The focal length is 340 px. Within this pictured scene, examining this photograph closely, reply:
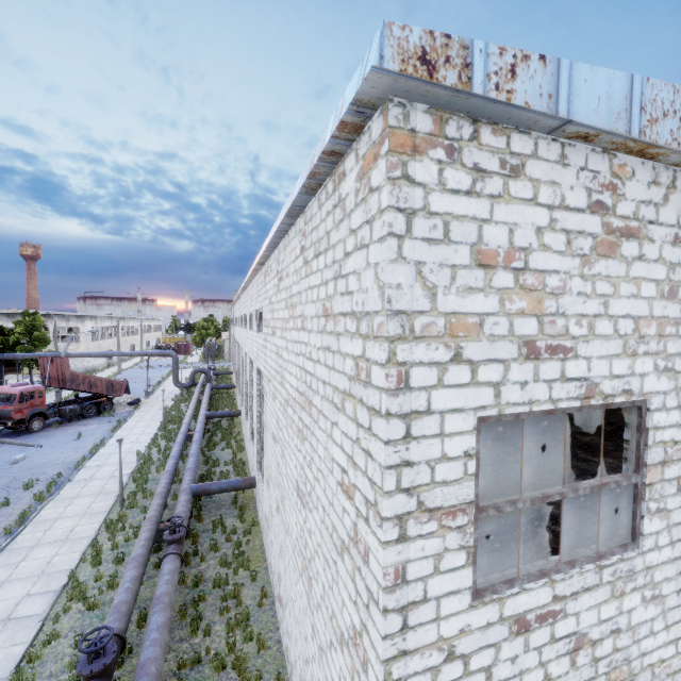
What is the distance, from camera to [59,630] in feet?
32.2

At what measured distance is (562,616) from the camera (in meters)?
4.27

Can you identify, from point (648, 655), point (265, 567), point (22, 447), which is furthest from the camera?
point (22, 447)

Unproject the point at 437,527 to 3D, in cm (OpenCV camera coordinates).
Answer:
(102, 196, 358)

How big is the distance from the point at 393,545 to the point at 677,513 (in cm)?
466

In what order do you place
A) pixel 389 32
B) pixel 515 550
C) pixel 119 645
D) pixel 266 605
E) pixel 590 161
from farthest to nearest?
pixel 266 605 > pixel 119 645 > pixel 515 550 > pixel 590 161 > pixel 389 32

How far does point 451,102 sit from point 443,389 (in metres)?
2.79

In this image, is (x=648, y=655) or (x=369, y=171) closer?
(x=369, y=171)

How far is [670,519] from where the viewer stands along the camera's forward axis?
491 cm

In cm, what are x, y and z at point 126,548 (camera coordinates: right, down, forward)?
(-843, 818, 1338)

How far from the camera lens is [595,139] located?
389cm

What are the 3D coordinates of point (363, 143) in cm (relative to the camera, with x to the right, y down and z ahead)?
(25, -216, 372)

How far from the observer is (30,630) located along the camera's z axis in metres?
9.82

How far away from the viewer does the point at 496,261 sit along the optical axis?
3654mm

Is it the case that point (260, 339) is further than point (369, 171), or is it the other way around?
point (260, 339)

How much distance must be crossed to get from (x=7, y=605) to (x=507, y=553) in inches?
581

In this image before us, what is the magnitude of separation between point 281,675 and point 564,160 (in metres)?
12.2

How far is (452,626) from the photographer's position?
371 cm

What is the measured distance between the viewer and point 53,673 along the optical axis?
863cm

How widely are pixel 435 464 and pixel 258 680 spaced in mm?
9067

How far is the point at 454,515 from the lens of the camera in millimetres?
3648

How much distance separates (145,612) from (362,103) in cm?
1386

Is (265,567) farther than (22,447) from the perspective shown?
No
